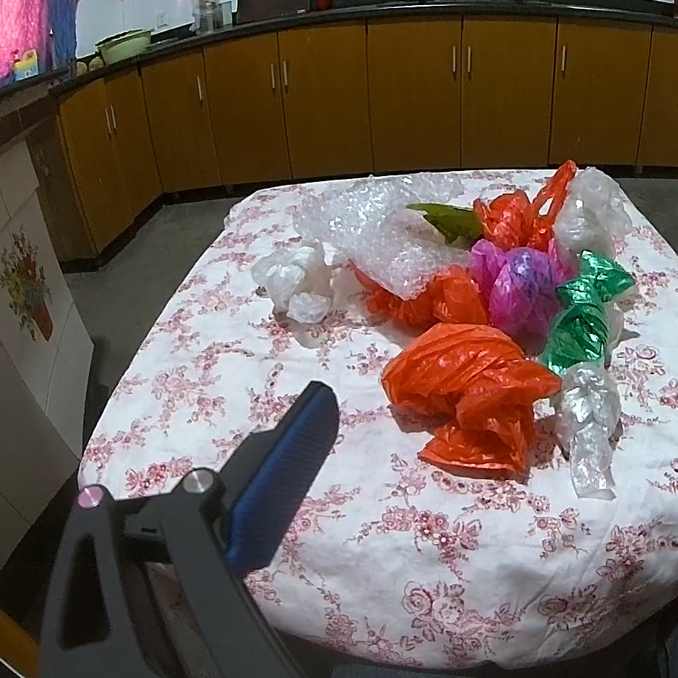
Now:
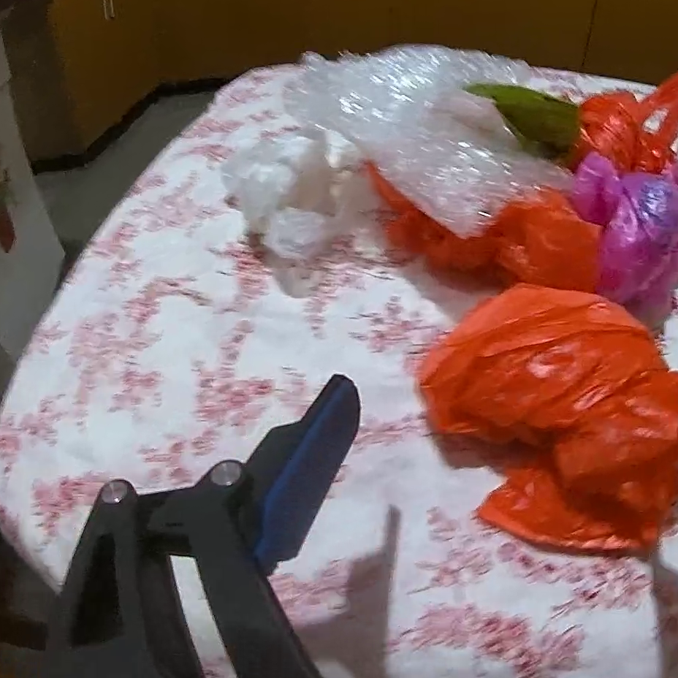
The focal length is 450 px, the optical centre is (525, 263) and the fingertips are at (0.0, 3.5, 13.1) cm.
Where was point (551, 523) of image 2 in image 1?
[457, 454]
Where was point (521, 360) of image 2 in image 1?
[432, 360]
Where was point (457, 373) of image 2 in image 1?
[399, 370]
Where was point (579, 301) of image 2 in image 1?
[468, 328]
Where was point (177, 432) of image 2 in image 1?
[238, 429]
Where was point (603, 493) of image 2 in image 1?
[482, 430]
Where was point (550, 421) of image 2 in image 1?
[448, 390]
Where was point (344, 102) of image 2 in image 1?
[331, 224]
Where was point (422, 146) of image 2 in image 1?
[381, 249]
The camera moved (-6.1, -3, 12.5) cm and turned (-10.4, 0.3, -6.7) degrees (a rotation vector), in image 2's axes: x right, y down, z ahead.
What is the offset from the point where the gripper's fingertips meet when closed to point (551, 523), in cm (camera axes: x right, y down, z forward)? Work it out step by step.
Match in image 1: (457, 454)
Lens distortion: significant, but it mostly cancels in the depth
Corrected for the turn = (457, 454) rotated by (10.4, -0.3, 6.7) degrees = (442, 355)
Parallax in y = 355 - 523 = -168 px
Pixels from centre = 355 - 263 = 92 px
Depth = (focal length * move down - pixels from centre * move ahead) / parallax = (450 * (-3) - 92 * 12.5) / (-168) = (-1350 - 1150) / (-168) = -2500 / (-168) = 14.9 cm
Right of the camera ~ 1.0 cm
Down from the camera ~ 9.8 cm
Offset = (right, down, depth) - fingertips = (1.0, 9.8, 14.9) - (0.0, 3.5, 13.1) = (1.0, 6.3, 1.8) cm
Is that point where the fingertips would close? no
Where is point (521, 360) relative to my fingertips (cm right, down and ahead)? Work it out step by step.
Match in image 1: (432, 360)
Lens distortion: small
Corrected for the turn = (432, 360) rotated by (10.4, -0.3, 6.7) degrees = (426, 266)
Parallax in x = 426 - 521 = -95 px
Pixels from centre = 426 - 525 = -99 px
Depth = (focal length * move right - pixels from centre * move ahead) / parallax = (450 * (-6.1) - (-99) * 12.5) / (-95) = (-2745 - (-1237.5)) / (-95) = -1507.5 / (-95) = 15.9 cm
Right of the camera = (x - centre x) * depth / focal length = (521 - 525) * 15.9 / 450 = -0.1 cm
Down from the camera = (y - centre y) * depth / focal length = (360 - 263) * 15.9 / 450 = 3.4 cm
Offset = (right, down, depth) - fingertips = (-0.1, 3.4, 15.9) - (0.0, 3.5, 13.1) = (-0.1, -0.1, 2.8) cm
Is that point where the fingertips would close? no
